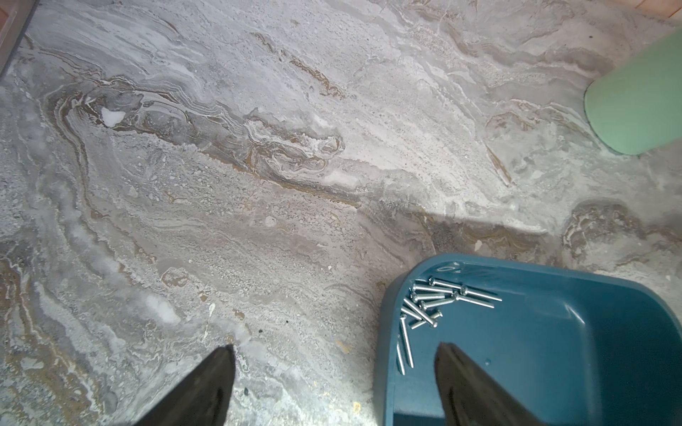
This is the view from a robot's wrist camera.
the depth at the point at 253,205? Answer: 22.8 cm
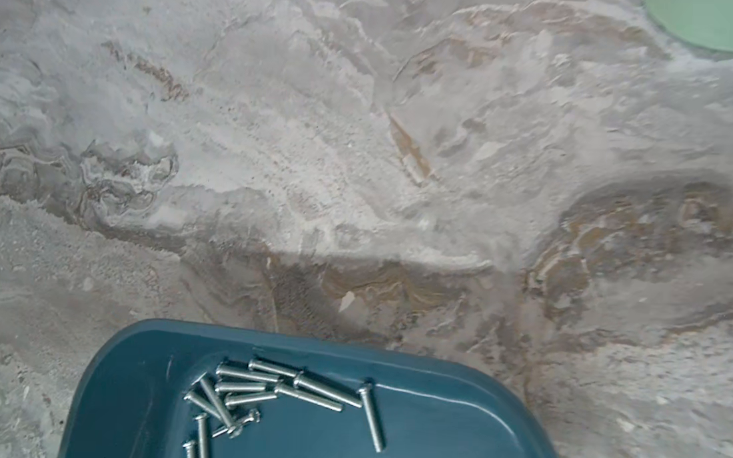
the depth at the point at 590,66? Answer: 24.6 cm
